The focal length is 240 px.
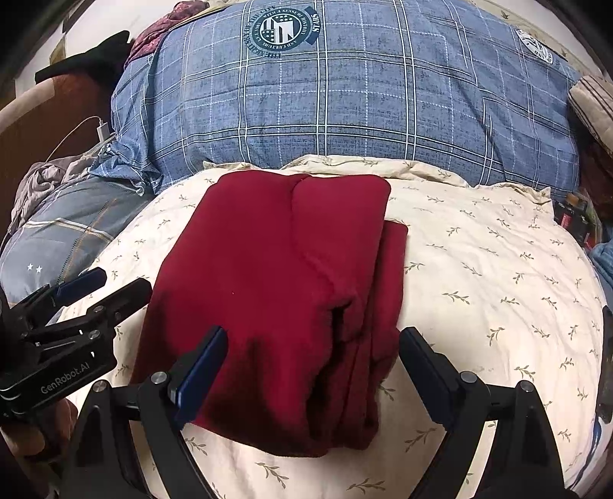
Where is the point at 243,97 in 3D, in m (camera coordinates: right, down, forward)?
(-0.118, -0.284, 0.365)

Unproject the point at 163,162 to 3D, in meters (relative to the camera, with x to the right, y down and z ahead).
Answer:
(-0.331, -0.205, 0.449)

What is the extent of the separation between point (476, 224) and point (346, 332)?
24.6 centimetres

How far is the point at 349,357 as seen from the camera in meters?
0.13

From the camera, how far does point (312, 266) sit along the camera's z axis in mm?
151

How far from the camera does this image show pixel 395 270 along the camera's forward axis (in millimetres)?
191

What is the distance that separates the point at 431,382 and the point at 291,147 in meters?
0.40

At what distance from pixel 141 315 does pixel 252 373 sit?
0.474ft

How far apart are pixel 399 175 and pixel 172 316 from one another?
1.229 feet

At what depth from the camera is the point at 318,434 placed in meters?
0.10

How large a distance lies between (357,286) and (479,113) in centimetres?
39.8

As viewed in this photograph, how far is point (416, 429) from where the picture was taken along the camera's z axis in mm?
111

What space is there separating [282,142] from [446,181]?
29.6 centimetres

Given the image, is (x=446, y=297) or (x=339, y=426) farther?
(x=446, y=297)

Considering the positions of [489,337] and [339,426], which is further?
[489,337]

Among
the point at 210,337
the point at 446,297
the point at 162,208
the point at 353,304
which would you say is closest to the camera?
the point at 210,337

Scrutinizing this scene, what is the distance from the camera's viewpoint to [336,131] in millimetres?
365

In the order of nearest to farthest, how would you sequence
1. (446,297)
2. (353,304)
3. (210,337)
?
1. (210,337)
2. (353,304)
3. (446,297)

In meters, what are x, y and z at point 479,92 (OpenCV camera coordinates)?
(0.296, -0.278, 0.256)

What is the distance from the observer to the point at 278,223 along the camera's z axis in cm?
18.2

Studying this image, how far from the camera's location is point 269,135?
15.27 inches

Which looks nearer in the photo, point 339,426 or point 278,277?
point 339,426

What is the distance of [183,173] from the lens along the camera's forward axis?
45.7 centimetres
